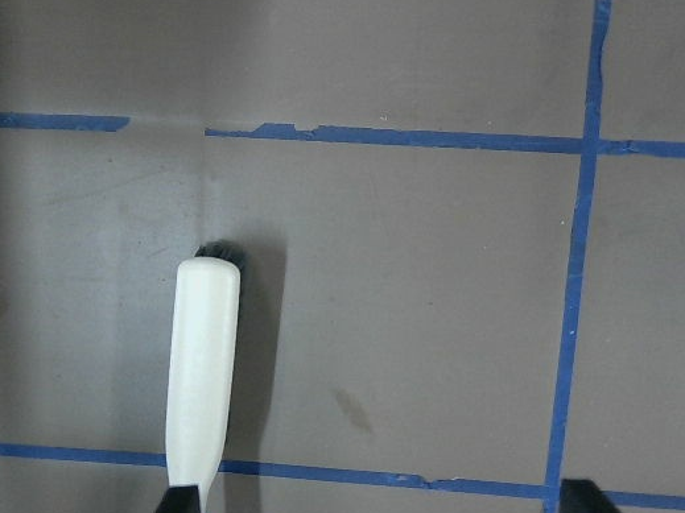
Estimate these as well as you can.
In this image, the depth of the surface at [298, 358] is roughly 0.424 meters.
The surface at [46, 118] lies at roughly 0.413 meters from the camera.
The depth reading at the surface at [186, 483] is 0.358 meters.
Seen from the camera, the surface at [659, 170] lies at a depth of 0.400 meters.
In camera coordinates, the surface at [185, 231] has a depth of 0.417 meters.
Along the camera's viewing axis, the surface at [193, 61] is 0.405 meters out.
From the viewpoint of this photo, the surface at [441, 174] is 0.406 meters away.
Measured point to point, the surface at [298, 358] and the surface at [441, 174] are 0.157 meters apart.
